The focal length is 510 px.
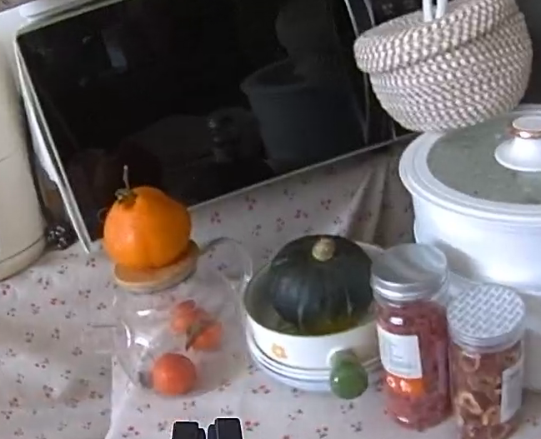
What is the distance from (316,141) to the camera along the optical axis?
28.02 inches

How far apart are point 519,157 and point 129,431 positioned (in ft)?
1.409

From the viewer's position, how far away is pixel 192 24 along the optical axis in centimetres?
60.9

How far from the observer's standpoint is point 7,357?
694 millimetres

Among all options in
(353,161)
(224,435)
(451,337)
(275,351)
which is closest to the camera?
(224,435)

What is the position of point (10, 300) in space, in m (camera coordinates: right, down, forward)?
(-0.312, 0.095, 0.690)

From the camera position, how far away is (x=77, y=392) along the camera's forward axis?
2.415 feet

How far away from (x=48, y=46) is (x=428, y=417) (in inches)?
19.37

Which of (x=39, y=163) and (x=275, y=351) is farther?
(x=39, y=163)

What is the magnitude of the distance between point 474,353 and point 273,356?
0.196 meters

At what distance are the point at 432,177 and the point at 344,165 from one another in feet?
0.947

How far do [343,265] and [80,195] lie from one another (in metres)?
0.286

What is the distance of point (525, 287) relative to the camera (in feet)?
1.416

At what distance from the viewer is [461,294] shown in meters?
0.445

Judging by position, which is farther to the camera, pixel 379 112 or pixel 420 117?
pixel 379 112

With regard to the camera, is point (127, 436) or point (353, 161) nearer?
point (127, 436)

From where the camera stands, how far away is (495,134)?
0.542 meters

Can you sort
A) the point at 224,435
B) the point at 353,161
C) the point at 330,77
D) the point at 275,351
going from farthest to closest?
1. the point at 353,161
2. the point at 330,77
3. the point at 275,351
4. the point at 224,435

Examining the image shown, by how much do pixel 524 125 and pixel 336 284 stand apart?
215mm

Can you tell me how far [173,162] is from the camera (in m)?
0.660

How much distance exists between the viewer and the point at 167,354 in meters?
0.589

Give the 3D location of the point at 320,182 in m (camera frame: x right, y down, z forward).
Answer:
(0.062, -0.046, 0.766)

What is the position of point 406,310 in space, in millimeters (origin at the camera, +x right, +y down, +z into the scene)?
(100, 65, 440)
